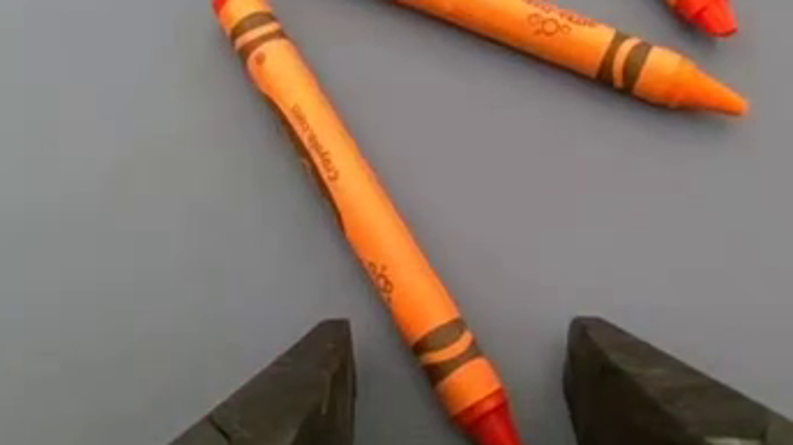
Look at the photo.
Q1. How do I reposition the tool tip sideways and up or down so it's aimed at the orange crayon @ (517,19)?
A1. right by 1.0 cm / up by 4.6 cm

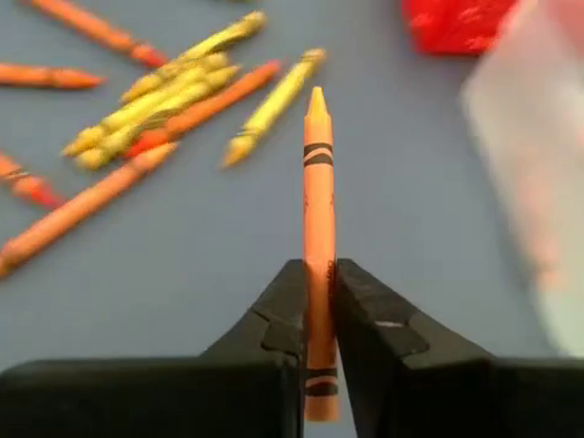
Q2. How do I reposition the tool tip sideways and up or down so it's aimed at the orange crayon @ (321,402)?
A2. left by 0.2 cm / down by 1.6 cm

